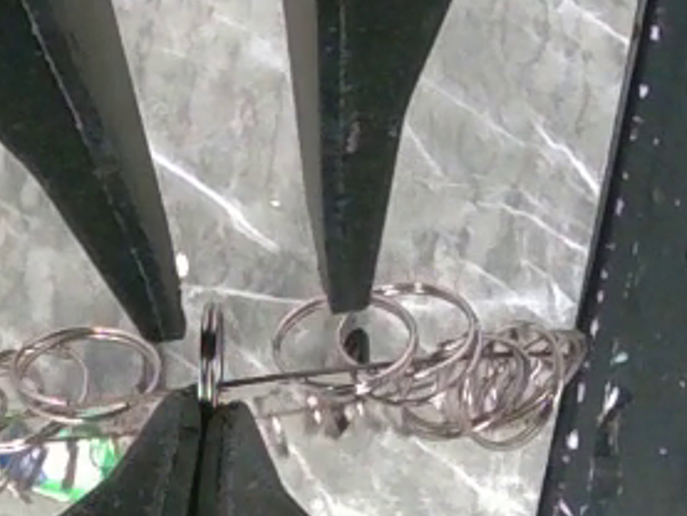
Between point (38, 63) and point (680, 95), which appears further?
point (680, 95)

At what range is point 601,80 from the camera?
14.87 inches

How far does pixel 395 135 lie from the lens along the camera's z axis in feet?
0.37

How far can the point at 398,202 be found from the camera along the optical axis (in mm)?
368

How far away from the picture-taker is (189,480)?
0.351 ft

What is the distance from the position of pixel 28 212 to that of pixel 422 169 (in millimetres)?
135

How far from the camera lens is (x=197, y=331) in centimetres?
35.9

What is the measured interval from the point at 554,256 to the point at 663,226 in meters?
0.04

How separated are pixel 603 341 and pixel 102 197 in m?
0.28

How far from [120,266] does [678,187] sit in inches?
11.40

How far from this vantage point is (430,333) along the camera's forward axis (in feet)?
1.20

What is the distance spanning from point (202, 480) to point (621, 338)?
28.0cm

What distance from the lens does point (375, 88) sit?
0.10 metres

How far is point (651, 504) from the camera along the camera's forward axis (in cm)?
35.9

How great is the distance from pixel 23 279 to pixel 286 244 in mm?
90

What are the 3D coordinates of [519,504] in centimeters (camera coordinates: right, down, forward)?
(5.8, 8.2, 35.8)

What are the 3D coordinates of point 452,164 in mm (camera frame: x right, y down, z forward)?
(36, -31, 371)

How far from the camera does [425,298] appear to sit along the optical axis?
14.35 inches

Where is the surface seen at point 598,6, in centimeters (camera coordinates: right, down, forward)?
(8.7, -8.7, 38.1)

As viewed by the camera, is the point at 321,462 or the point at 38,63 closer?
the point at 38,63
